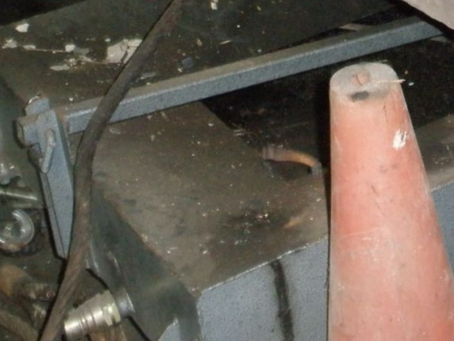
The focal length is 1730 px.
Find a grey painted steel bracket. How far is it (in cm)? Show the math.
Pixel: (183, 90)
Opposite edges: (39, 159), (427, 22)
Apparent span = sqrt((427 - 39)^2 + (159 - 22)^2) = 411 px
True span: about 53.6 cm
Depth = focal length * true span / apparent span = 1730 * 53.6 / 411 = 225.6 cm
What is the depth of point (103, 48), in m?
2.423
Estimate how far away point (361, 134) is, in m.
1.853
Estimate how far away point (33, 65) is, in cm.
238.7
